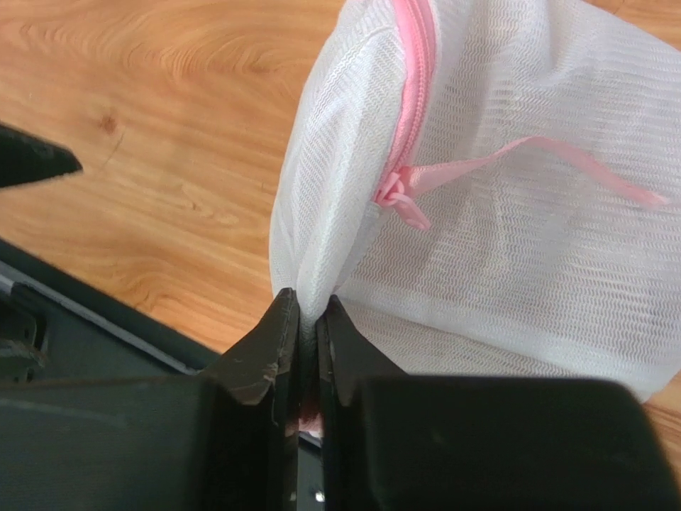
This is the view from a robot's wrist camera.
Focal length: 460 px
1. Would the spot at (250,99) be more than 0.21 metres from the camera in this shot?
Yes.
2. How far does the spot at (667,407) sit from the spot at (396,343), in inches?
4.4
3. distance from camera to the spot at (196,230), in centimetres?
28.5
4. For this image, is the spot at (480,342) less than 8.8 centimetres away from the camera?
No.
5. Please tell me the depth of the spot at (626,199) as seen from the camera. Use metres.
0.189
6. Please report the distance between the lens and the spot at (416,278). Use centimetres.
19.7
